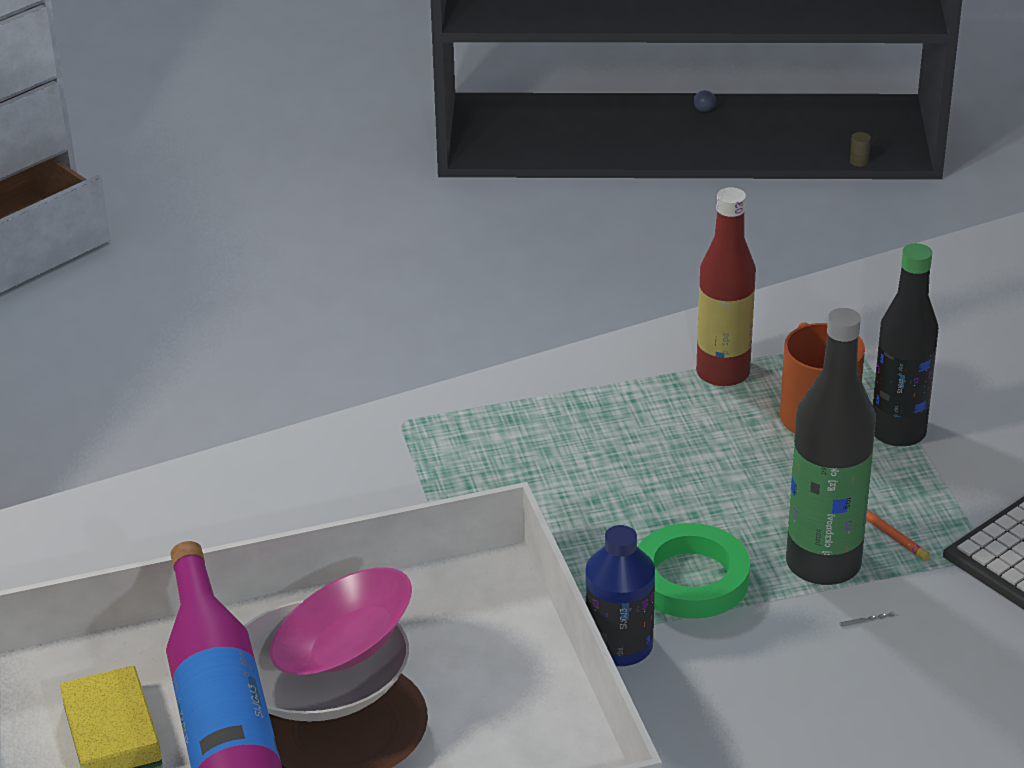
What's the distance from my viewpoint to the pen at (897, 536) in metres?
2.39
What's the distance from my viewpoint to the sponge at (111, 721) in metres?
2.17
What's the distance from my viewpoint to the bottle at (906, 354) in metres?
2.44
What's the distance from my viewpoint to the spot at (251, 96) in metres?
4.39
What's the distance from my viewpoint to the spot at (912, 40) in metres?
3.96
